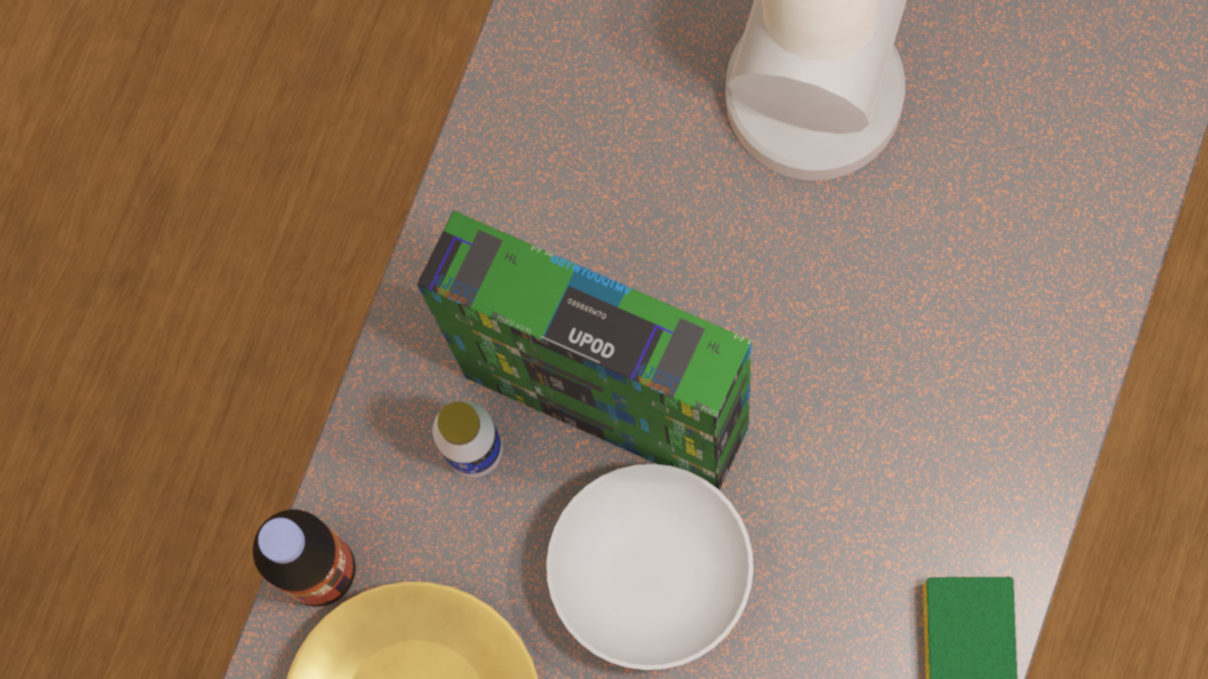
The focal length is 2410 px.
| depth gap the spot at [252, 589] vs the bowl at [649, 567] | 1.0 m |
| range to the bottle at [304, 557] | 1.7 m |
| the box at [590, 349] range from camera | 1.6 m |
